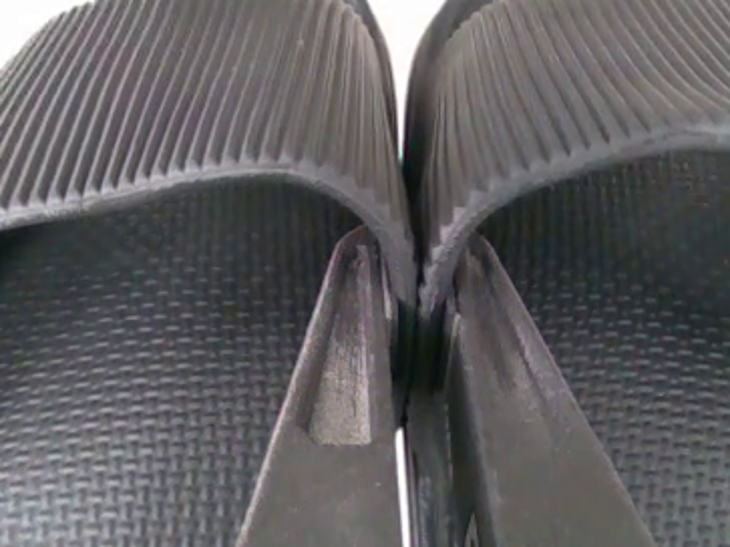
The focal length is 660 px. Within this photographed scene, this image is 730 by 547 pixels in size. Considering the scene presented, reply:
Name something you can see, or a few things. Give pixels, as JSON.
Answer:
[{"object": "ribbed straps", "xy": [190, 109]}]

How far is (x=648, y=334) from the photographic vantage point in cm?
14.1

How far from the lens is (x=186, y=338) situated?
0.14m

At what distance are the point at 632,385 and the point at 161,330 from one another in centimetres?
9.9

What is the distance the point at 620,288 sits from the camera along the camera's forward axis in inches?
5.71

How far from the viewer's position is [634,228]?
0.15 metres

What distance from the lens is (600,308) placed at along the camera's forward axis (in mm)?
143

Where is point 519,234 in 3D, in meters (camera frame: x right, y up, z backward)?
(0.034, 0.009, -0.146)

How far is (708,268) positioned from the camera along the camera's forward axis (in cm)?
14.6

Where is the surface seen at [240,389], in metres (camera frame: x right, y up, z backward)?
(-0.025, -0.023, -0.133)

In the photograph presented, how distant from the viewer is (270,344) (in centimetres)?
14.1

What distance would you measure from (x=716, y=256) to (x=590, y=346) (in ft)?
0.12

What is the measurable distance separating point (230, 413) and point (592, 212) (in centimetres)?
9.0

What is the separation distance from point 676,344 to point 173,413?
0.11m

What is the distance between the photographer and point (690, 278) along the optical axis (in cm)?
14.6
